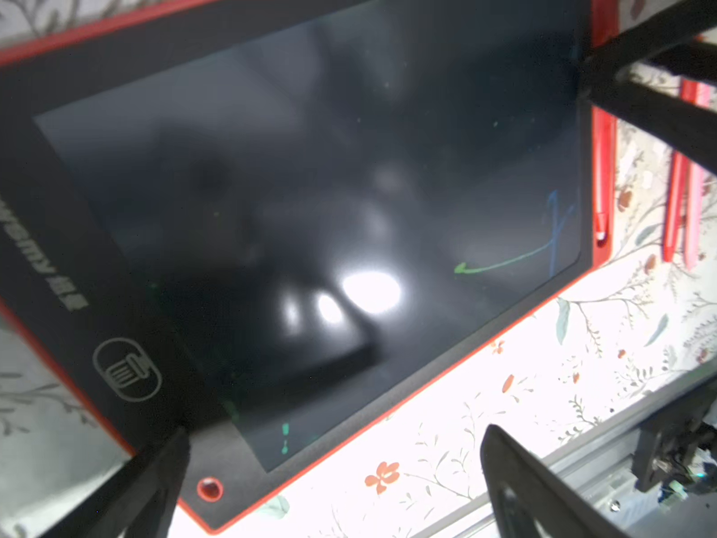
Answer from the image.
Please say distance from gripper finger tip until the red stylus at pixel [602, 153].
[A] 93 millimeters [B] 165 millimeters [C] 295 millimeters
[B]

